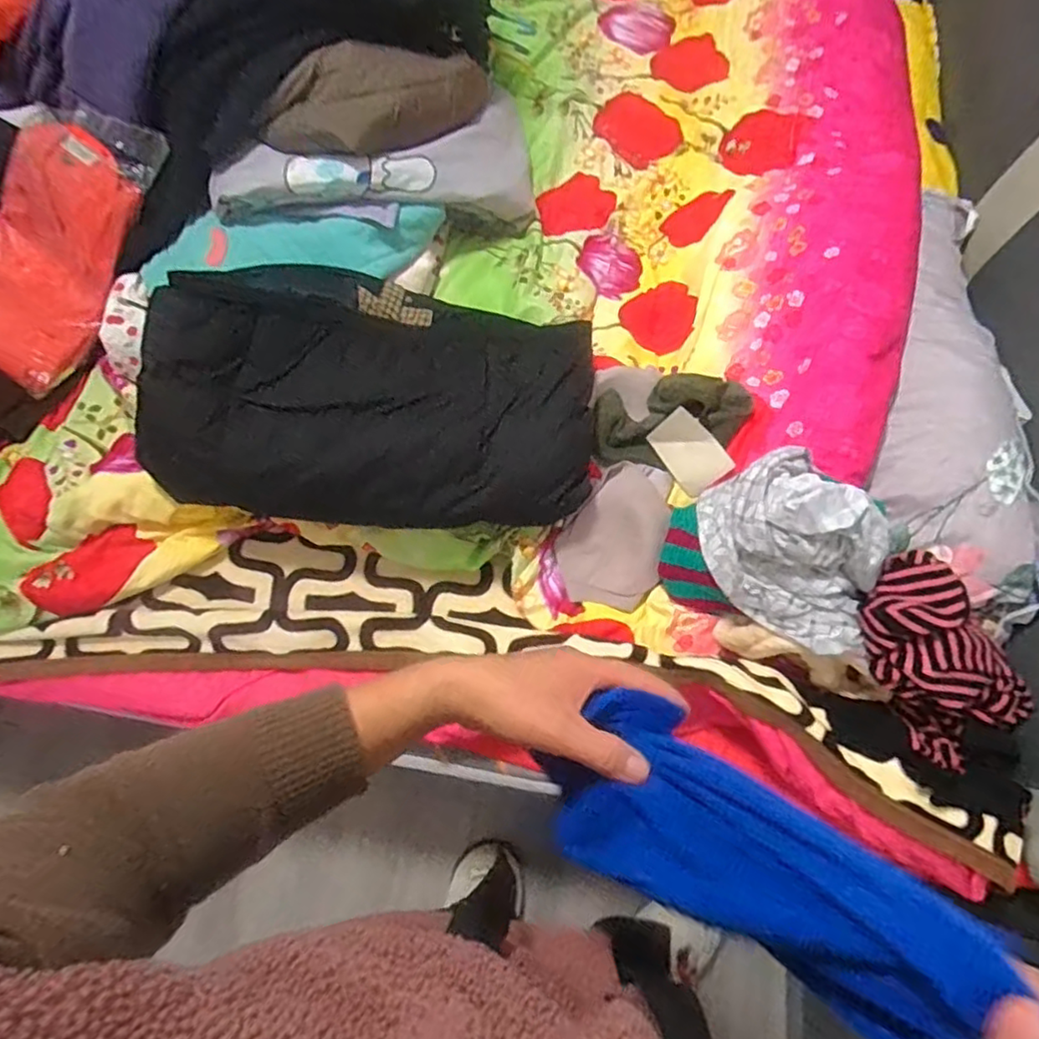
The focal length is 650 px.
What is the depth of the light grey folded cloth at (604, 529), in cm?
89.4
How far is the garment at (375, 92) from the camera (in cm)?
93.1
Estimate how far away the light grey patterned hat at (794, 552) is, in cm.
73.6
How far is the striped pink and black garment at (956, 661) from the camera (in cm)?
73.8
